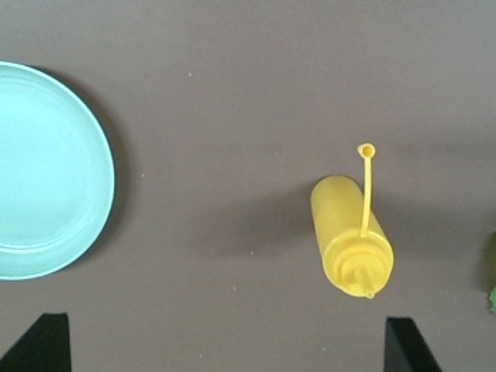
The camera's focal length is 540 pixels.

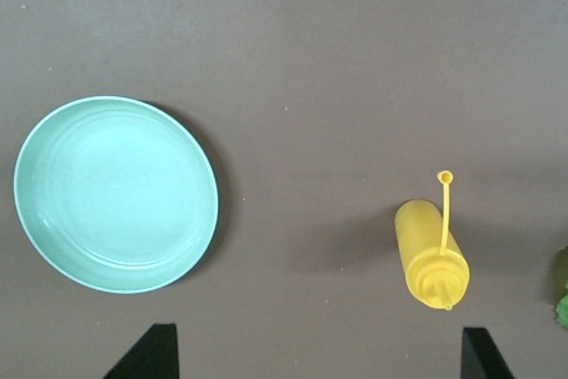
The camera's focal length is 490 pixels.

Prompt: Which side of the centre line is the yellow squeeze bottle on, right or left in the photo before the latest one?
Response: Right

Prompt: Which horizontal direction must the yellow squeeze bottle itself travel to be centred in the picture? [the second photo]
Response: Left

